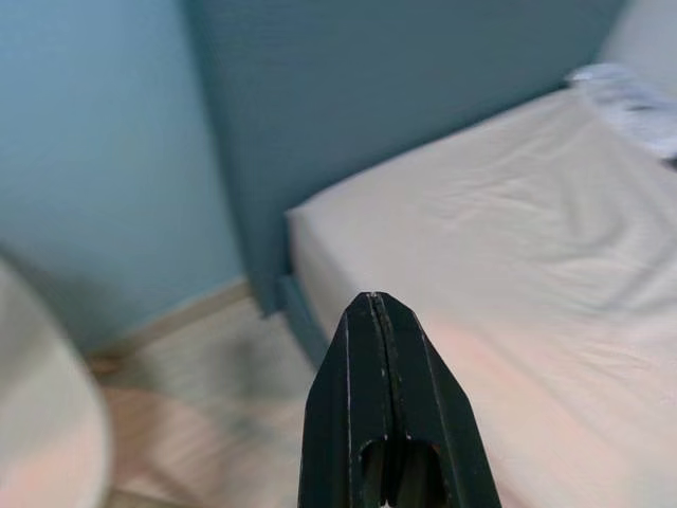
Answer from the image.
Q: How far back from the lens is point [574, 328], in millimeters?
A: about 532 millimeters
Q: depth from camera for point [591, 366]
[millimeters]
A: about 498 millimeters
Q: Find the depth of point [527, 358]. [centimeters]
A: about 50.8 centimeters
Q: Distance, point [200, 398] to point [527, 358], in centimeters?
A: about 62.3 centimeters
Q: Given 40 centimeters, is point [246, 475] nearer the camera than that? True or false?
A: false
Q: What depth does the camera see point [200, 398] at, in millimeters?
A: about 852 millimeters
